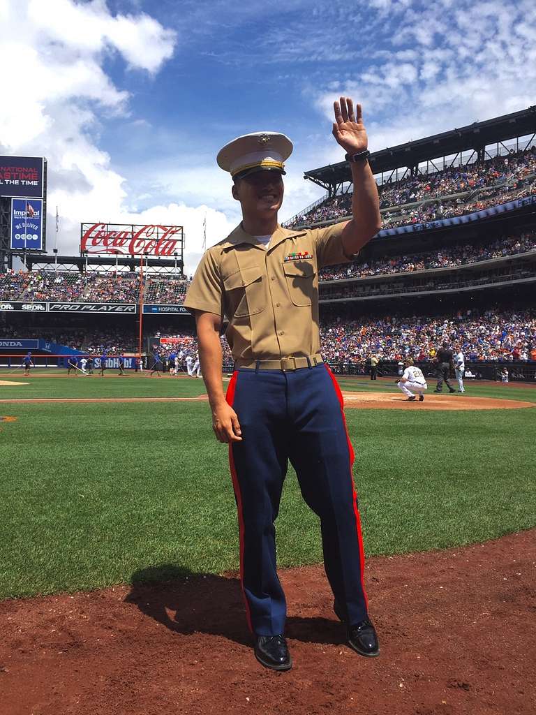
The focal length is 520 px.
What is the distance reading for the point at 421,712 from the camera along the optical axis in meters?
2.01

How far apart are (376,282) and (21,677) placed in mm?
45341

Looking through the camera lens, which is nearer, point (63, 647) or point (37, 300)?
point (63, 647)

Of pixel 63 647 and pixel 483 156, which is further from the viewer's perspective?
pixel 483 156

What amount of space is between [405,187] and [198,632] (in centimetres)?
5141

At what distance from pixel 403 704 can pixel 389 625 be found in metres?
0.64

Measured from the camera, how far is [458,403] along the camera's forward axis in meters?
15.5

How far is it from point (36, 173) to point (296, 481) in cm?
5897

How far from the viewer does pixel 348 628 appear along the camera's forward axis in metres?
2.55

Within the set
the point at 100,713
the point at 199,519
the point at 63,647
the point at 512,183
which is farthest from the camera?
the point at 512,183

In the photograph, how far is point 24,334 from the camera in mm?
54719

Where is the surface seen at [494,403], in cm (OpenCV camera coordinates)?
(685, 140, 1580)

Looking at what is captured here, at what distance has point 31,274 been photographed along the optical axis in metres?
56.9

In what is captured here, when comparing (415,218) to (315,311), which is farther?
(415,218)

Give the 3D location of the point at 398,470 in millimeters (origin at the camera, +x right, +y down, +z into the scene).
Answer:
(1587, 1375, 6367)

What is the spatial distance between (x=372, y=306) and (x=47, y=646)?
46.0 metres

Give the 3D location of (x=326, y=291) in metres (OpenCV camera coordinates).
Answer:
(5.49, -6.21, 49.16)

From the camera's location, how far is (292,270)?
2676 mm

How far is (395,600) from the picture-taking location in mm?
2996

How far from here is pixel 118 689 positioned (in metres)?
2.12

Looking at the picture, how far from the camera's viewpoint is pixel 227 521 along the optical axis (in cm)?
435

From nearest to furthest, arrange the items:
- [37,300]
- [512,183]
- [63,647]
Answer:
[63,647]
[512,183]
[37,300]

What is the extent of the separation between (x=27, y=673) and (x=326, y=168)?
55.9 metres
